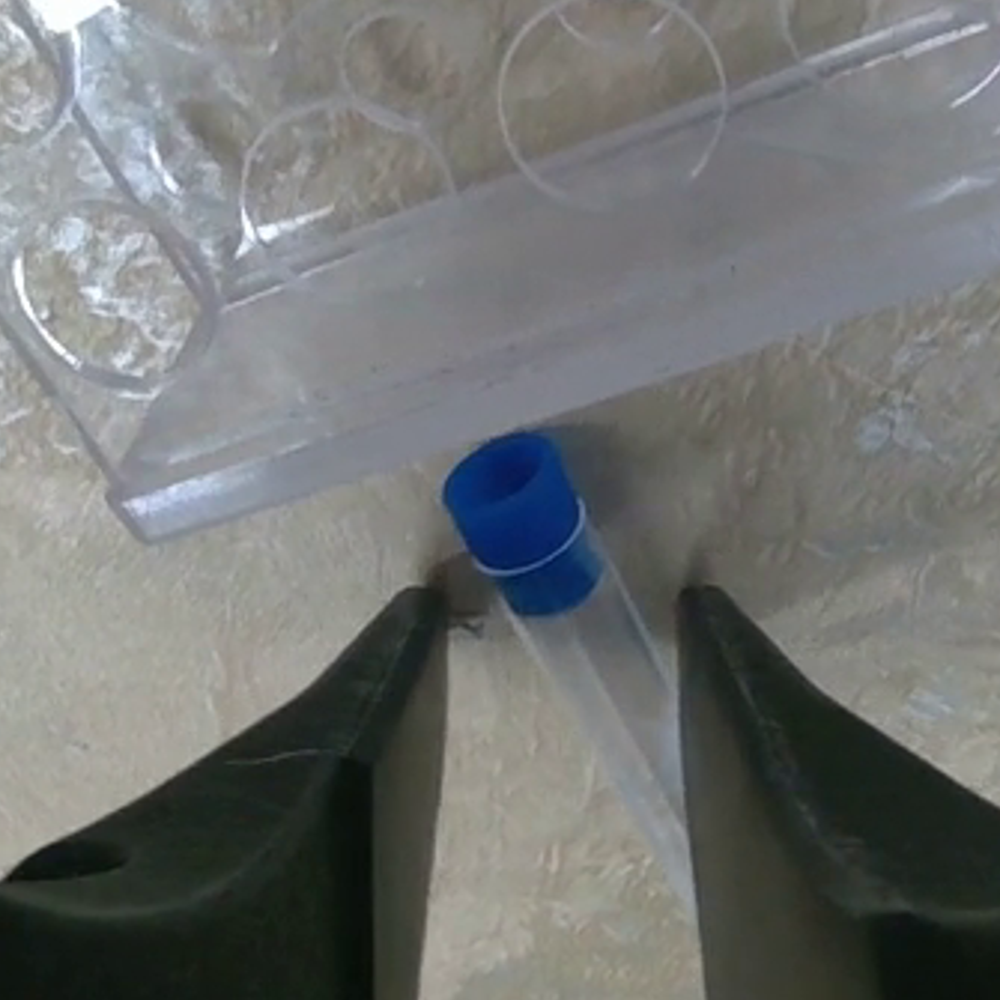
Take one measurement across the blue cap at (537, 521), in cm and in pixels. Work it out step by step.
Physical size ≈ 1.2 cm
Edge pixels: (472, 554), (579, 500)
Apparent size = √((579 − 472)² + (554 − 500)²) = 120 px
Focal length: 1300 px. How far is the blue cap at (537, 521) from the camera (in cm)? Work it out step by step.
Depth = focal length × physical size / apparent size = 1300 × 1.2 / 120 = 13.0 cm
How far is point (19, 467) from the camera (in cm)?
14.1
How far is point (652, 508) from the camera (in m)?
0.142
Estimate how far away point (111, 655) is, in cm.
15.7
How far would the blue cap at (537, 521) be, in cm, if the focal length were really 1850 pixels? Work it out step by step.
Depth = focal length × physical size / apparent size = 1850 × 1.2 / 120 = 18.5 cm
